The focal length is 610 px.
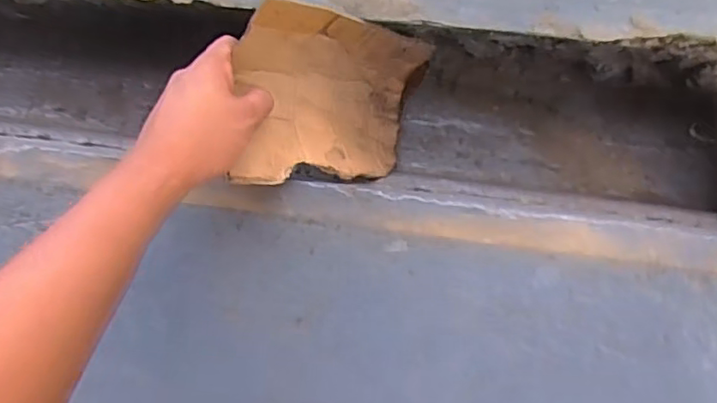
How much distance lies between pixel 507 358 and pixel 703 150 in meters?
0.260

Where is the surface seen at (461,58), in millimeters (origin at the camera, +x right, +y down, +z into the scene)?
(98, -136, 571)

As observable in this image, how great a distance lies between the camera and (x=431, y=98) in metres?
0.583

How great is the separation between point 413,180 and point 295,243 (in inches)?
4.71

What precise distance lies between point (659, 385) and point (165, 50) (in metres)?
0.526

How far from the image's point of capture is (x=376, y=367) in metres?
0.517

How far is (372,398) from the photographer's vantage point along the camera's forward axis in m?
0.519

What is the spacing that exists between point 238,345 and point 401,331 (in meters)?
0.139

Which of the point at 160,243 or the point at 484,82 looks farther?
the point at 484,82

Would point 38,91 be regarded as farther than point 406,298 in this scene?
Yes

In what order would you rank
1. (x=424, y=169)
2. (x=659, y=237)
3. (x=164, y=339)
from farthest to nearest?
(x=424, y=169) → (x=164, y=339) → (x=659, y=237)

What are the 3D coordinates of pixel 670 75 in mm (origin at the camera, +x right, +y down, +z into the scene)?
(272, -111, 534)

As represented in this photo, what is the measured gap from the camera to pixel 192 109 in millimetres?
400

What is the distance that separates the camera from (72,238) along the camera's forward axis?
331mm

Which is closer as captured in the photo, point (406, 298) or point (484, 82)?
point (406, 298)

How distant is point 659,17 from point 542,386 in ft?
0.981

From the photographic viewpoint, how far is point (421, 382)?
1.684ft

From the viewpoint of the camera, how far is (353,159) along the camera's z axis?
20.93 inches

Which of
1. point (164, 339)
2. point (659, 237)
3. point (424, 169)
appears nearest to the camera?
point (659, 237)

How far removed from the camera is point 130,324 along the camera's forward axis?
1.765ft

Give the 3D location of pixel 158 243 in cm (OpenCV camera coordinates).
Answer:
(-17.2, 3.5, 52.2)

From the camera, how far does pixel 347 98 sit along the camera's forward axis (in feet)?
1.800
